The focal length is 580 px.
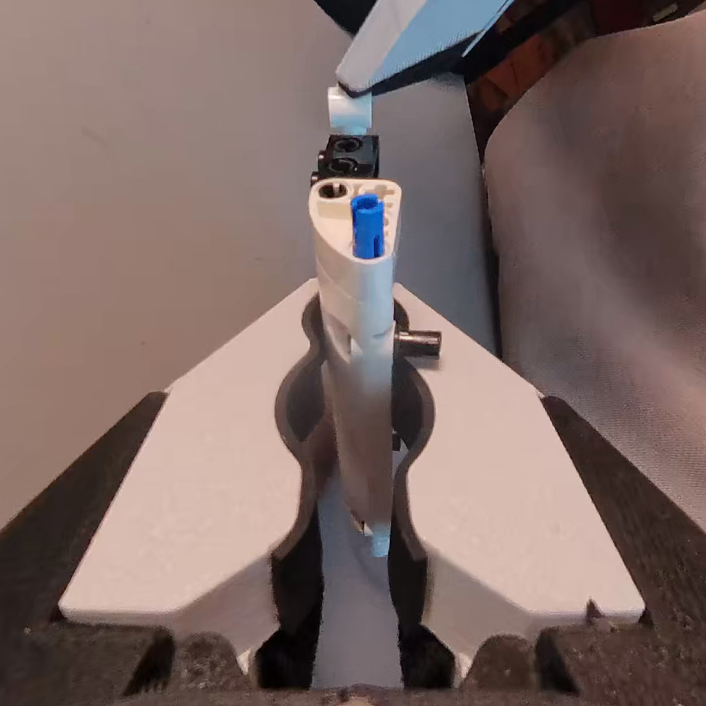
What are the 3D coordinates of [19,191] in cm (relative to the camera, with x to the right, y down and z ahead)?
(-7.3, -3.5, 12.7)

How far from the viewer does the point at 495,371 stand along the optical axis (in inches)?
4.00

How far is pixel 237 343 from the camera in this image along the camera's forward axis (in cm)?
10.8

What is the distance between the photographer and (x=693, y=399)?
22.0 cm

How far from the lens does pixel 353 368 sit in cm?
10.0

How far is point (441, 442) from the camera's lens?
0.087 metres

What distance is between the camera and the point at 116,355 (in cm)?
13.3

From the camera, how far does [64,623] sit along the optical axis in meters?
0.064

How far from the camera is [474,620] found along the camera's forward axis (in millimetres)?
68

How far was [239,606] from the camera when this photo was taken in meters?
0.068
